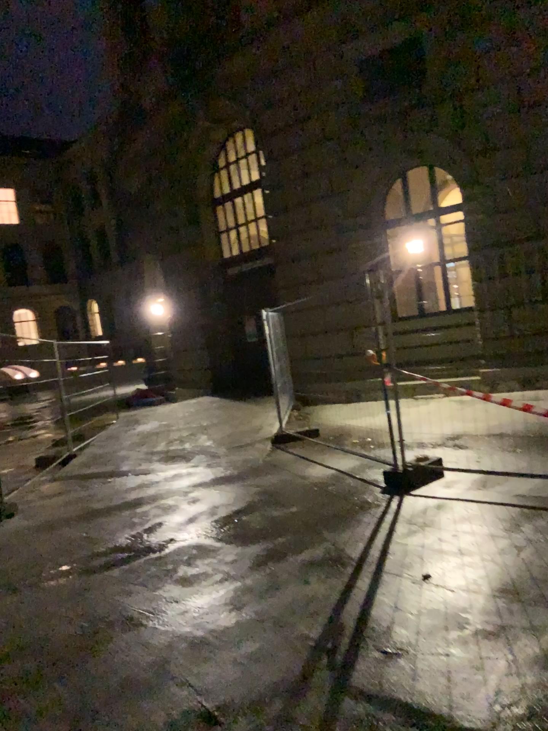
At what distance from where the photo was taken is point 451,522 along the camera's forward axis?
4340 millimetres

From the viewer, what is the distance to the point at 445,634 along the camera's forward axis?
2838mm

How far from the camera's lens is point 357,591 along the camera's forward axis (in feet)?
11.2

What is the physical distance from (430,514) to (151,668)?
2479 mm

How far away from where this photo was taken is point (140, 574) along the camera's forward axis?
4082 mm

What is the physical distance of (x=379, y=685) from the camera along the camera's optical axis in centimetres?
249

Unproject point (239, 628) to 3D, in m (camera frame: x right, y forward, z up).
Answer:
(-0.17, 3.12, -1.39)

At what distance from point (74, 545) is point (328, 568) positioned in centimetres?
227

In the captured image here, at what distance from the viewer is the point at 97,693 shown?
8.82 feet

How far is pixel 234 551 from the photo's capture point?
428 centimetres

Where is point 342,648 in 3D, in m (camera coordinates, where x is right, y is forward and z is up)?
(0.32, 2.82, -1.35)

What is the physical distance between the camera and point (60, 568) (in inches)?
174

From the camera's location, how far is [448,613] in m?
3.03

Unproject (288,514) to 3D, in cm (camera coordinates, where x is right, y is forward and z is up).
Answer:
(13, 499, -128)
